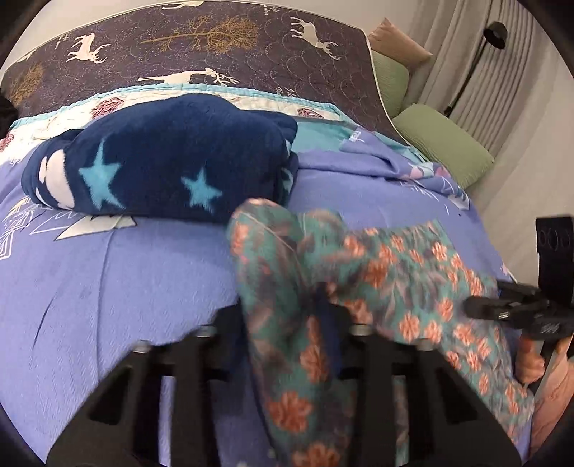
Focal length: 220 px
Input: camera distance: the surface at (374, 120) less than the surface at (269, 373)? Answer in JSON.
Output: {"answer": false}
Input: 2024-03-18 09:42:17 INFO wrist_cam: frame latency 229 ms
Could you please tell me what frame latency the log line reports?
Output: The log line reports a frame latency of 229 ms.
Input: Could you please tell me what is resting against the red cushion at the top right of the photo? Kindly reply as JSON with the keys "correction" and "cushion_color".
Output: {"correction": "The cushion at the top right is green, not red.", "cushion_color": "green"}
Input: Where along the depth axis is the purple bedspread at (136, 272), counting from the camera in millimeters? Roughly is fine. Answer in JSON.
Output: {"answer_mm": 110}
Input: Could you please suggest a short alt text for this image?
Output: Gripper holding floral cloth over a bed
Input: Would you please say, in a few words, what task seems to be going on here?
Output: Handling floral fabric on a bed
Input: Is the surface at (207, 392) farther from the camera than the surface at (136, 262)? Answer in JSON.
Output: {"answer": false}
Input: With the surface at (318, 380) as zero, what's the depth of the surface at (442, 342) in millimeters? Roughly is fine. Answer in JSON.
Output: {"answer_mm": 26}
